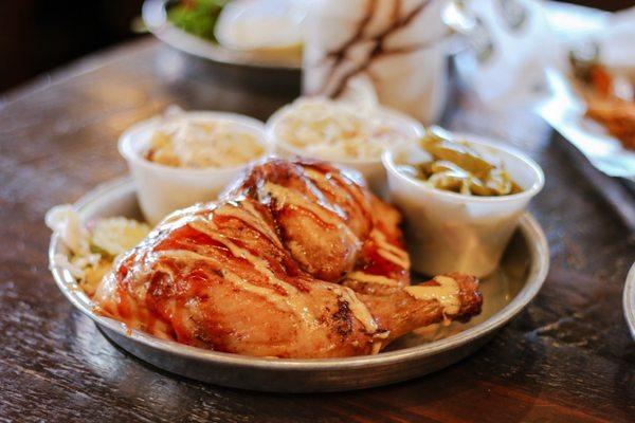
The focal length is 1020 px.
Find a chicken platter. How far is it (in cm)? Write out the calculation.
Pixel: (280, 270)
Opposite edges: (103, 279), (471, 276)
Apparent size = √((471 − 103)² + (279 − 276)²) = 368 px
Real size ≈ 16.0 cm
Depth = focal length × real size / apparent size = 1020 × 16.0 / 368 = 44.3 cm
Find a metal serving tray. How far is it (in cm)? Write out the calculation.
Pixel: (332, 370)
Opposite edges: (61, 290), (510, 319)
Apparent size = √((510 − 61)² + (319 − 290)²) = 450 px
Real size ≈ 19.2 cm
Depth = focal length × real size / apparent size = 1020 × 19.2 / 450 = 43.5 cm
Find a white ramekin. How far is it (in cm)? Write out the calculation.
Pixel: (359, 165)
Opposite edges: (270, 140), (422, 135)
Apparent size = √((422 − 270)² + (140 − 135)²) = 152 px
Real size ≈ 8.8 cm
Depth = focal length × real size / apparent size = 1020 × 8.8 / 152 = 59.1 cm
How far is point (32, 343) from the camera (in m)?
0.466
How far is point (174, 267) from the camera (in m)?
0.429
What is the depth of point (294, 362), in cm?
41.5
